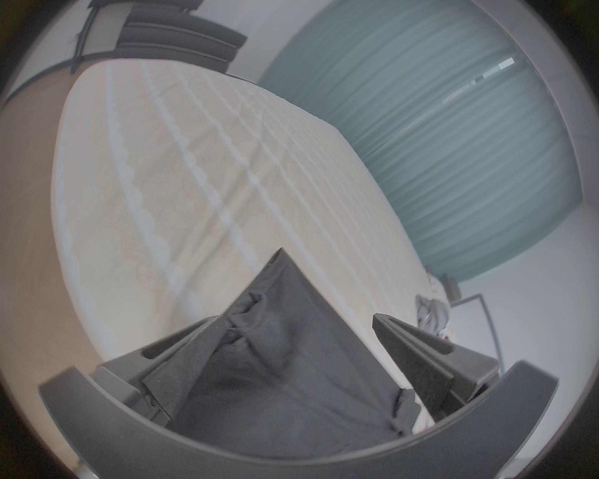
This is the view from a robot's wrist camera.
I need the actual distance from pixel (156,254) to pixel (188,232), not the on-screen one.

I get 1.4 inches.

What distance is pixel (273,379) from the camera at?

4.8 inches or so.

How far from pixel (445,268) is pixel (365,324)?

Somewhere around 74.6 inches.

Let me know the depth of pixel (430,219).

It's 50.7 inches away.

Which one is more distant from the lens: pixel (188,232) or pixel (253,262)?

Pixel (253,262) is more distant.

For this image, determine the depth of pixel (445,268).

It's 54.7 inches away.

